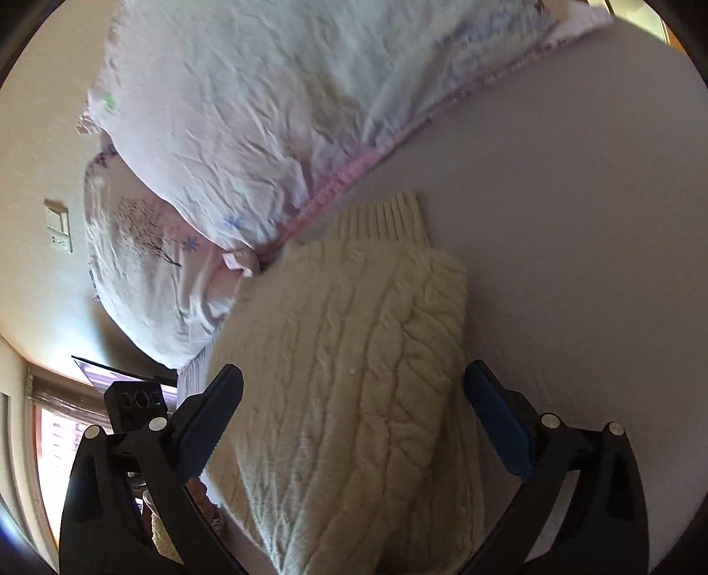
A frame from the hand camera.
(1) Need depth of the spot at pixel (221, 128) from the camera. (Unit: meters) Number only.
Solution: 0.151
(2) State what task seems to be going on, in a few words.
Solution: Folding or handling a sweater
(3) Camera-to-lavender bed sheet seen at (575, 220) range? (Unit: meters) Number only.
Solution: 0.093
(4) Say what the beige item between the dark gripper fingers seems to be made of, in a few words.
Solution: Knitted yarn
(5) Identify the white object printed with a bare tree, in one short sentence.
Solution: It is a pillow.
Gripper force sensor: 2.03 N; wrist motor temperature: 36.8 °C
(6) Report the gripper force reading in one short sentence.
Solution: The gripper force reading is 2.03 N.
